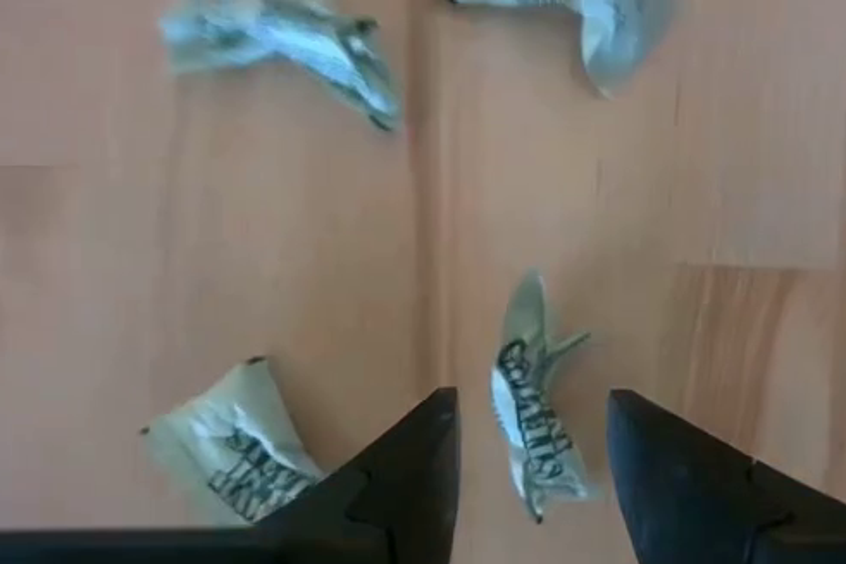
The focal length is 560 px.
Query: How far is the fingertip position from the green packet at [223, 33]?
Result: About 101 mm.
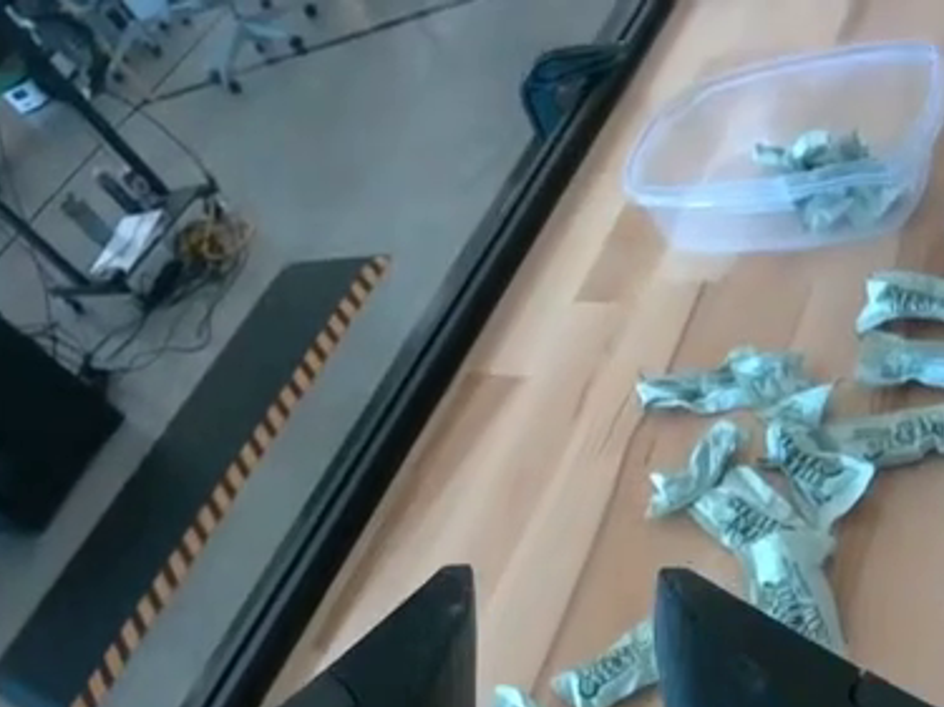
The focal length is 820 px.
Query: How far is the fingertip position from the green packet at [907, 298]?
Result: About 288 mm.
